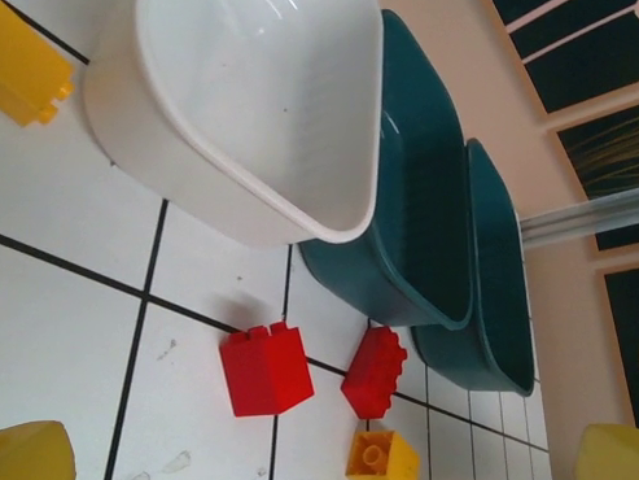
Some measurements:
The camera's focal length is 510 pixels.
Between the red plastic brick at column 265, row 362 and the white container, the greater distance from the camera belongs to the white container.
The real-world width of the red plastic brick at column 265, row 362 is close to 0.04 m.
